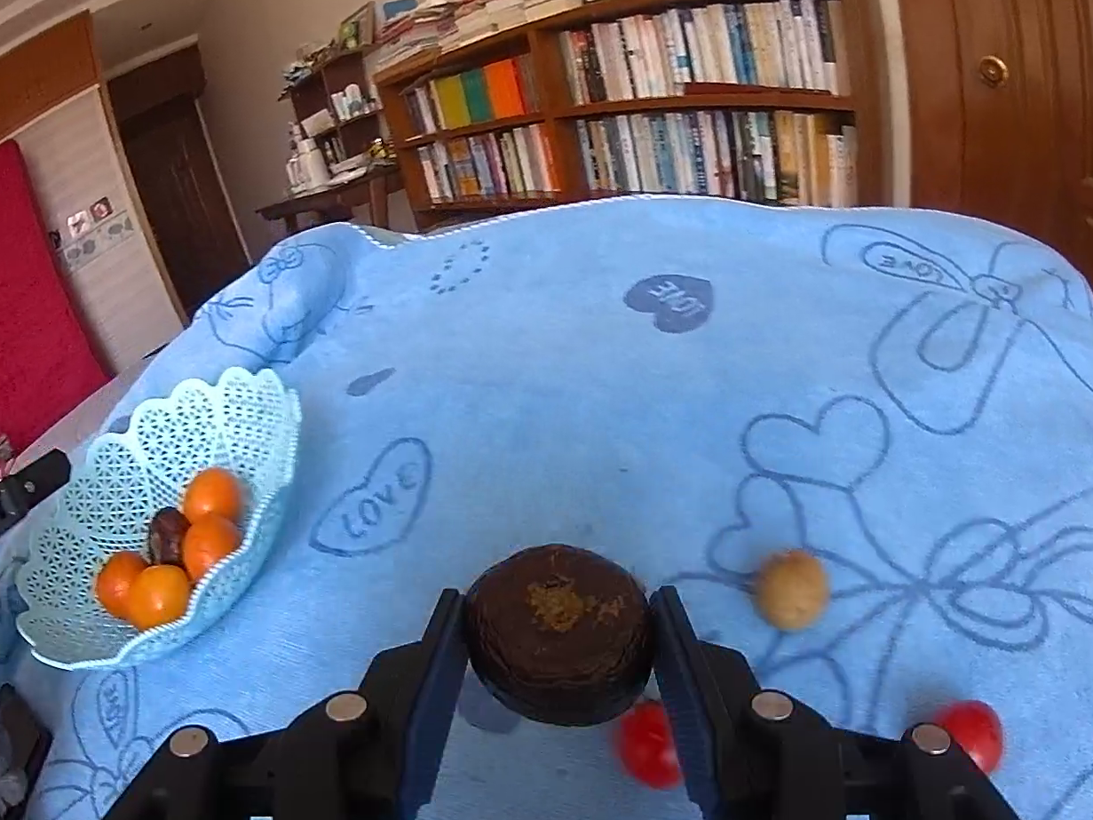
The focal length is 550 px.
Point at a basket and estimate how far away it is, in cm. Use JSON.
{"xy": [241, 424], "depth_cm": 30.9}
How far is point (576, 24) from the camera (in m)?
1.045
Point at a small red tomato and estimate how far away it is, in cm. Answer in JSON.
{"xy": [645, 736], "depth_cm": 14.0}
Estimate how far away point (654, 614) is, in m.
0.112
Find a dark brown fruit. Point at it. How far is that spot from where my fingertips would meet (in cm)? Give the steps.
Where the fingertips would meet: at (563, 612), depth ≈ 12.9 cm
Dark brown fruit: at (561, 644), depth ≈ 10.4 cm
Forward = object depth - fingertip depth = 10.4 - 12.9 = -2.5 cm
Right of the fingertips ≈ -0.1 cm
Down from the fingertips ≈ 0.0 cm
Distance = √(forward² + right² + down²) = √((-2.5)² + (-0.1)² + 0.0²) = 2.5 cm
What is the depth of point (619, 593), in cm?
11.1
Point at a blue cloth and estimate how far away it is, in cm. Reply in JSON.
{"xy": [679, 387], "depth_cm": 28.5}
